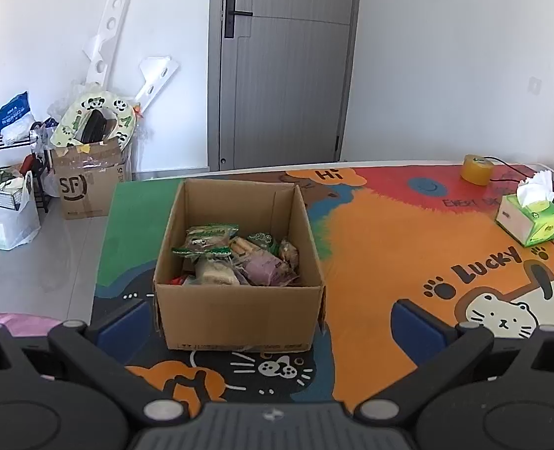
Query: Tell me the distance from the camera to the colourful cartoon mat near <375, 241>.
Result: 0.564 m
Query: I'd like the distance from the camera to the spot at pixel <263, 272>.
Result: 0.387 m
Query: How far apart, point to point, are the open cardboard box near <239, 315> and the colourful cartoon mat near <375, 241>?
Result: 0.307 m
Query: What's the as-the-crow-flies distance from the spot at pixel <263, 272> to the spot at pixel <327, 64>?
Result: 1.987 m
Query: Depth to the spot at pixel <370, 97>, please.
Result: 1.946 m
